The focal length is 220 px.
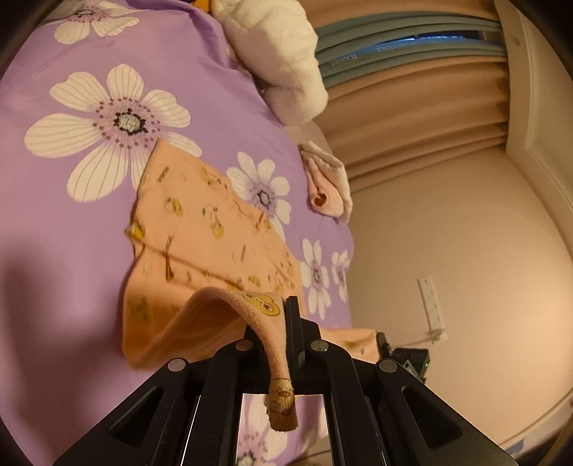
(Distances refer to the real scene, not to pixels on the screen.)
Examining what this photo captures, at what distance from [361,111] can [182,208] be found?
1404mm

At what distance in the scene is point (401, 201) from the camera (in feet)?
4.998

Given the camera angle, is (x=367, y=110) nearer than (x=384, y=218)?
Yes

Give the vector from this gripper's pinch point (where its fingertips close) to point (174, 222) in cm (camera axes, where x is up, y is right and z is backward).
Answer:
(6.2, -12.6, -10.0)

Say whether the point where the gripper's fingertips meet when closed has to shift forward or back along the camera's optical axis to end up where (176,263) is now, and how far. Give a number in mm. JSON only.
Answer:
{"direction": "forward", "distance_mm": 89}

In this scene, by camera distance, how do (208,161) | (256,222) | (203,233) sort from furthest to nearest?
(256,222) > (208,161) > (203,233)

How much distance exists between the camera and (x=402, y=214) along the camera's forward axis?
1.471m

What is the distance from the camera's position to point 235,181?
1.336ft

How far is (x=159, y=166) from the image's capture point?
228 mm

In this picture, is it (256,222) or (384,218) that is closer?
(256,222)

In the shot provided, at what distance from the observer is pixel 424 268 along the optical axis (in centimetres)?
121.4

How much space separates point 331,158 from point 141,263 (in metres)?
0.678

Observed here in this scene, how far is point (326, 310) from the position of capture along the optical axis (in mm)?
649

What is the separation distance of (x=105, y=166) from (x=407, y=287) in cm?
146.0

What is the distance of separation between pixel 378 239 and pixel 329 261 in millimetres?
789

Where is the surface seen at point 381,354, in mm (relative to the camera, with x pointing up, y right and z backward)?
(-176, 157, -305)

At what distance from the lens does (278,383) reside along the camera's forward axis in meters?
0.067

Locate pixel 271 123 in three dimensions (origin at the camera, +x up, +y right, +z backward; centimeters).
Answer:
(33.3, -3.7, -53.4)

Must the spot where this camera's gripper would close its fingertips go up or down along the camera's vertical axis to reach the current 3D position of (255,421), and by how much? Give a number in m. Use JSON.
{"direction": "down", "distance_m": 0.206}

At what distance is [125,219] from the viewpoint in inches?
6.97

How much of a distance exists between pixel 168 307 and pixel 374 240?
1501 millimetres

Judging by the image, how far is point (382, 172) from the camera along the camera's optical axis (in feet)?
5.296

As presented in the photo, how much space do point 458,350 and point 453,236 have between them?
2.467 ft

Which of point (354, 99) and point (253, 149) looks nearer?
point (253, 149)

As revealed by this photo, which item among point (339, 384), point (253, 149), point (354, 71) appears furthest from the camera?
point (354, 71)

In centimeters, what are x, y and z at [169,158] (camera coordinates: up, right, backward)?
(11.5, -15.2, -24.4)

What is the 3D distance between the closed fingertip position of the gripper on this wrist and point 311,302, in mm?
445
